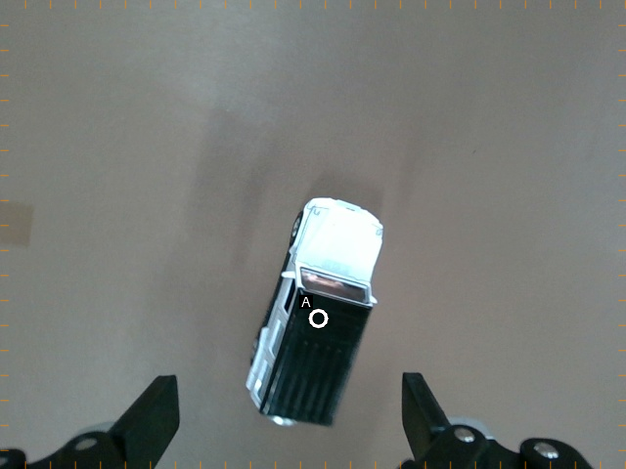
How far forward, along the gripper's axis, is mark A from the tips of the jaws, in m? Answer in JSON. {"result_m": 0.040}
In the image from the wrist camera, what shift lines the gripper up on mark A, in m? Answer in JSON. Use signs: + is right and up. {"right_m": 0.012, "up_m": 0.016}
